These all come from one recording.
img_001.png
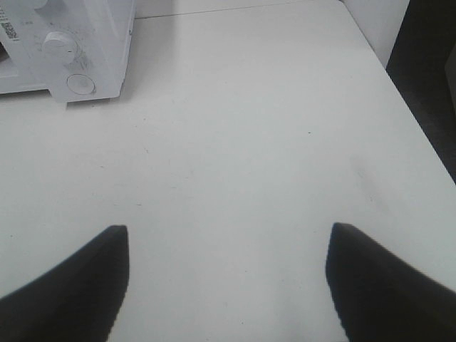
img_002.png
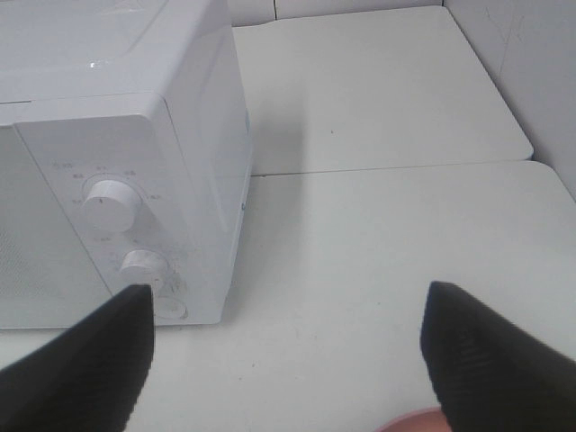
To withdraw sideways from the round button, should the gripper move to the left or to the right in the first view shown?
Right
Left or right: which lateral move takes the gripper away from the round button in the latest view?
Right
